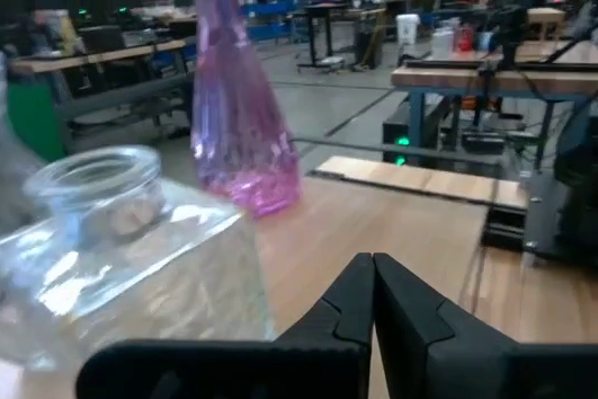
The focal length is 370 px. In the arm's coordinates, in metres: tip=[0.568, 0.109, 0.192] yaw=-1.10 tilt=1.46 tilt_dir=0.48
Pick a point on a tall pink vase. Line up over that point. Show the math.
Tall pink vase: pixel (243, 151)
Where the gripper would land: (378, 382)
Gap right in the picture ~ -0.071 m
Gap up in the picture ~ 0.125 m
Picture right, in the arm's axes = (cos(yaw), sin(yaw)) = (cos(-1.10), sin(-1.10)) = (0.454, -0.891)
Picture up, in the arm's axes = (-sin(yaw), cos(yaw)) = (0.891, 0.454)
Move = gap right * picture right + gap up * picture up = -0.071 * (0.454, -0.891) + 0.125 * (0.891, 0.454) = (0.079, 0.120) m
Target = tip + move = (0.568, 0.109) + (0.079, 0.120) = (0.647, 0.229) m
Distance to move = sqrt(0.079**2 + 0.120**2) = 0.144 m
Lined up already (within 0.02 m)? 0.144 >= 0.02, so no
